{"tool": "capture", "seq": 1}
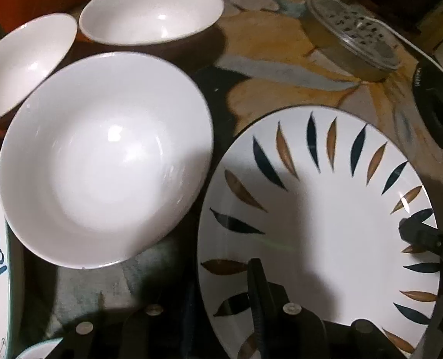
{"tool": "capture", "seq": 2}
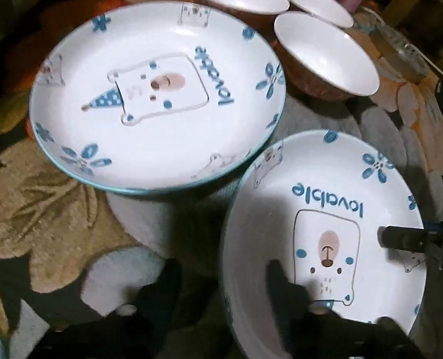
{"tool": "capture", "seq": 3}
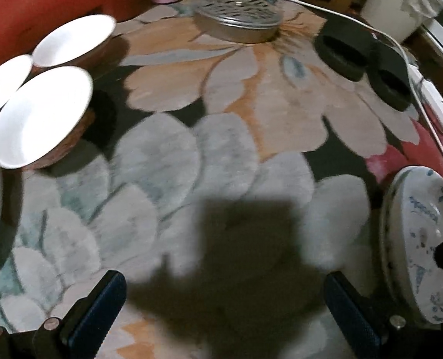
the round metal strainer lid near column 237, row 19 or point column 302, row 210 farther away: round metal strainer lid near column 237, row 19
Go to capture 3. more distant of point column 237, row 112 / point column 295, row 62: point column 295, row 62
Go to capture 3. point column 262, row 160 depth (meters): 0.22
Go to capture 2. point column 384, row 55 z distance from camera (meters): 0.30
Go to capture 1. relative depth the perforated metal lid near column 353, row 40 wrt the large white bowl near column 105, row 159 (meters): 0.06
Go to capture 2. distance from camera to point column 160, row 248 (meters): 0.14
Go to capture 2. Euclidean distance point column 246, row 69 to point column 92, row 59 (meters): 0.13
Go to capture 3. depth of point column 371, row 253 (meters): 0.20
